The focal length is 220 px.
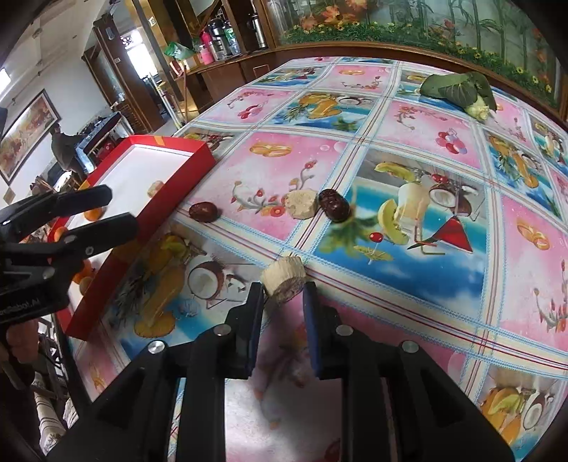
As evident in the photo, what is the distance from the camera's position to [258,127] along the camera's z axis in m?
0.266

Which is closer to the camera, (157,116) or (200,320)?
(200,320)

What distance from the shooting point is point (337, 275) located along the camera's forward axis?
131mm

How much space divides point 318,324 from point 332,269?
59 millimetres

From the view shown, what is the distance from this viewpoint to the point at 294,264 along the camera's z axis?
0.124 meters

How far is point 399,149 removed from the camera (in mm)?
183

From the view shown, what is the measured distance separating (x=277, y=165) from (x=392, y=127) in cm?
14.4

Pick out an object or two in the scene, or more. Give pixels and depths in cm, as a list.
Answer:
- glossy fruit-print tablecloth (444, 305): 10.0 cm
- wrinkled dark date (333, 205): 14.5 cm

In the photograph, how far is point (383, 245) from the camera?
134 millimetres

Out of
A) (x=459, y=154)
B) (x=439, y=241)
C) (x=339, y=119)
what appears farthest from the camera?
(x=339, y=119)

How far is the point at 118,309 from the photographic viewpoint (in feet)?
0.505

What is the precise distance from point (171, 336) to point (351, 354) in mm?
128

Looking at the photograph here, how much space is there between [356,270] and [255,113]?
0.284 meters

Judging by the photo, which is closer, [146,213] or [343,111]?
[146,213]

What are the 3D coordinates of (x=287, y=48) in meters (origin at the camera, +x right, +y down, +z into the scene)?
(0.035, -1.109, 0.958)

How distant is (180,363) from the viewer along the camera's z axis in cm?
6.2

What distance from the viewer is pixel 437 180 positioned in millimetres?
151

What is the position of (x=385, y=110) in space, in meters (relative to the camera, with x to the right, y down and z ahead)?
(0.139, -0.165, 0.234)
